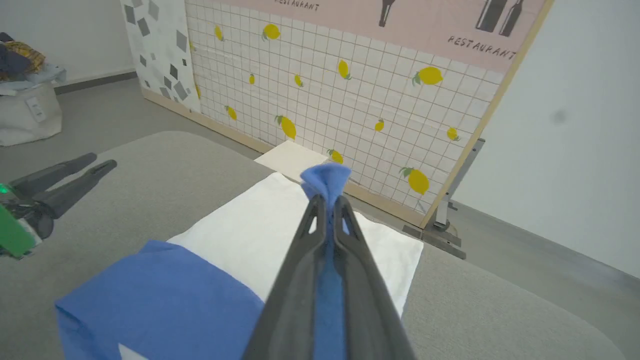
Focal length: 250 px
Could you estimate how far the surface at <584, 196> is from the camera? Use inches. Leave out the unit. 32.7
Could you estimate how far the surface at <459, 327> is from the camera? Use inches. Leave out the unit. 13.4
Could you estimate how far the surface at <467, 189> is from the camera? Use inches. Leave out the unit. 40.4
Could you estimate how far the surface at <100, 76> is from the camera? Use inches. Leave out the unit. 64.1
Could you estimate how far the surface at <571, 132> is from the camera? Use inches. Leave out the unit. 30.3
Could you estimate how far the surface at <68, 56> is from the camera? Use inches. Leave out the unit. 56.5
